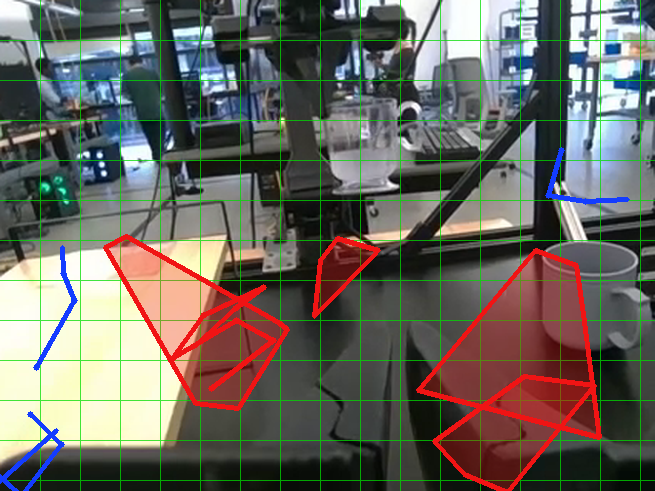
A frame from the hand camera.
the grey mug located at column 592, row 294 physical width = 4 inches
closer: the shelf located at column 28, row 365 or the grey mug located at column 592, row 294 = the shelf
